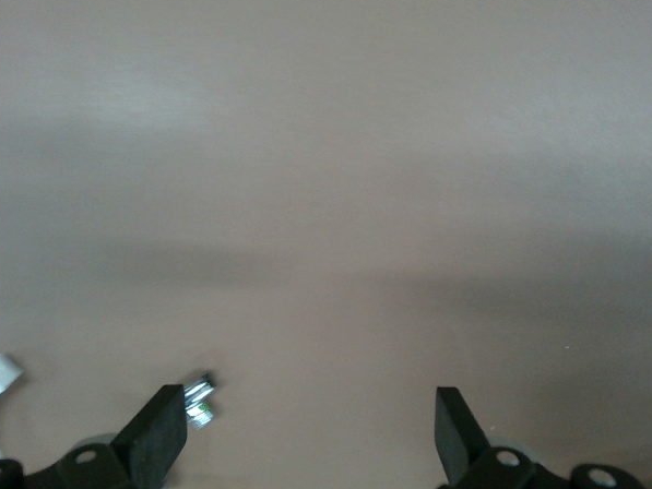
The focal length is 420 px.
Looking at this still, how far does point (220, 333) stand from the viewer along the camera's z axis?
1.169ft

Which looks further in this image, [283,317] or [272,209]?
[283,317]

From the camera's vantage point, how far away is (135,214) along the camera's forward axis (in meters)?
0.33

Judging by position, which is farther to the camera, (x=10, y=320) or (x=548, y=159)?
(x=10, y=320)

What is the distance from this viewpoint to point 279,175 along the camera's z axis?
322 mm

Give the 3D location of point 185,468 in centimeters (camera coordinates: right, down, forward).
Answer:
(-13.1, 20.9, 39.2)

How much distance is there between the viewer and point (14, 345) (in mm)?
368

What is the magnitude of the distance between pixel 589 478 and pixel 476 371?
10.81 inches

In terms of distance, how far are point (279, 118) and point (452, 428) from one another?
0.816ft

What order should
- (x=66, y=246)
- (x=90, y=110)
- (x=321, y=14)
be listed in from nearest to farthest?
(x=321, y=14)
(x=90, y=110)
(x=66, y=246)

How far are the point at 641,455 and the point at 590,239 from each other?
0.21 metres

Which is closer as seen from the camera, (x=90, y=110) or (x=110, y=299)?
(x=90, y=110)

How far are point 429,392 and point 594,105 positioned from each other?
10.18 inches

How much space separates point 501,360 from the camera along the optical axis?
351 millimetres

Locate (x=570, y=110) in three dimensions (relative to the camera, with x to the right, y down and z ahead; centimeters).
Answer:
(17.7, -9.7, 30.1)

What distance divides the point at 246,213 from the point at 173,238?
63 mm

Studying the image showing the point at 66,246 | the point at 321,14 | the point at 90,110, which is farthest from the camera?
the point at 66,246

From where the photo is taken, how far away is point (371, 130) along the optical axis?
12.23 inches

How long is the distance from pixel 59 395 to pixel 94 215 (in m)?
0.17

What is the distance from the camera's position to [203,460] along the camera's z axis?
389 millimetres

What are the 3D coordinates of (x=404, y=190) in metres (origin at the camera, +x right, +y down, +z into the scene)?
(0.060, -0.041, 0.320)

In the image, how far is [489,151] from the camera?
12.21 inches

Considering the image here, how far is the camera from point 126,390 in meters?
0.37
